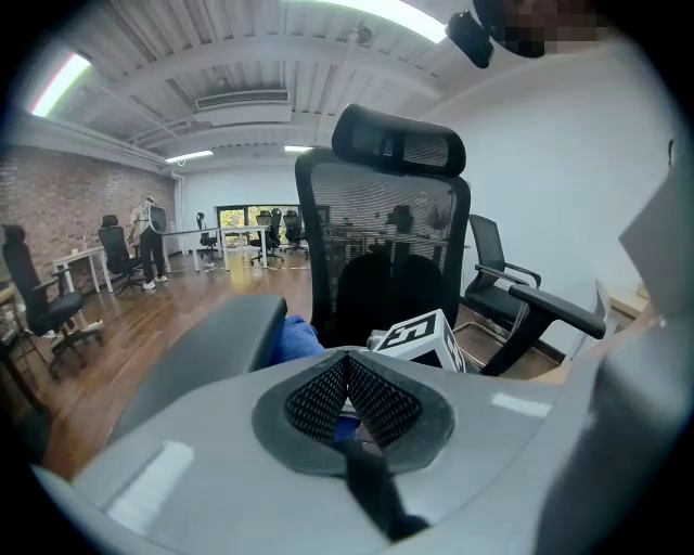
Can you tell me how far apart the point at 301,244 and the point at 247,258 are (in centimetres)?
151.6

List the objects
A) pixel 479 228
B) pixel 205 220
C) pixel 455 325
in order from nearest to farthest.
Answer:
1. pixel 479 228
2. pixel 455 325
3. pixel 205 220

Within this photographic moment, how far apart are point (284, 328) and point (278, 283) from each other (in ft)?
7.075

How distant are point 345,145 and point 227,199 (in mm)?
5088

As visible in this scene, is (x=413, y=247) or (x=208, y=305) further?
(x=208, y=305)

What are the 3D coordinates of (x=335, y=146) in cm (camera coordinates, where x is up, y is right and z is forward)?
(29.9, -2.8, 33.3)

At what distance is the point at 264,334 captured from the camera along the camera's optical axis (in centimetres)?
13.1

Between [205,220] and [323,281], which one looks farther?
[205,220]

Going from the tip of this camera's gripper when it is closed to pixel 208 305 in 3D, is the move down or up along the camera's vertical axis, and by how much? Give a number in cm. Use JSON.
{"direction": "down", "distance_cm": 29.5}

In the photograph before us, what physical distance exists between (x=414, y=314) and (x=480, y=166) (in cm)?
206.2

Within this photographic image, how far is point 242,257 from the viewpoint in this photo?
3.509 m

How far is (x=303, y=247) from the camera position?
4388mm

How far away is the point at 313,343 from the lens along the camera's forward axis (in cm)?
19.3

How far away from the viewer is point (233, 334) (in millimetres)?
124

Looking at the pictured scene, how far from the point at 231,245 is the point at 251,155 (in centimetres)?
252.5

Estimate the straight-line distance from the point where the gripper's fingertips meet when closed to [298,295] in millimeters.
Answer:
1857

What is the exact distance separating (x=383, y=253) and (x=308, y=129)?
3.544 metres

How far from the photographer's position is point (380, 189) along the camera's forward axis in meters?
0.402

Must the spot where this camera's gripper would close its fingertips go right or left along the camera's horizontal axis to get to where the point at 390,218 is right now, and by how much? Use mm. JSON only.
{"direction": "right", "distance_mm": 106}

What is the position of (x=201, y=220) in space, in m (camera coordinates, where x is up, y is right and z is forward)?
(1.258, -3.534, 3.081)

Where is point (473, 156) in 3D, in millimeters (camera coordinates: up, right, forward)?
(1371, 1482, 1404)

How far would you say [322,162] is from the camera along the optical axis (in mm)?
371

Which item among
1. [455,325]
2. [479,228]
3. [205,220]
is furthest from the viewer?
[205,220]

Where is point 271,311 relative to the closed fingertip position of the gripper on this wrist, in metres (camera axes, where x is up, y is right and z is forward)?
(0.010, -0.091, 0.058)

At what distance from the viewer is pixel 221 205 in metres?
3.742

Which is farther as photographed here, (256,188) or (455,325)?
(256,188)

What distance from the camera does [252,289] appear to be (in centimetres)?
189.0
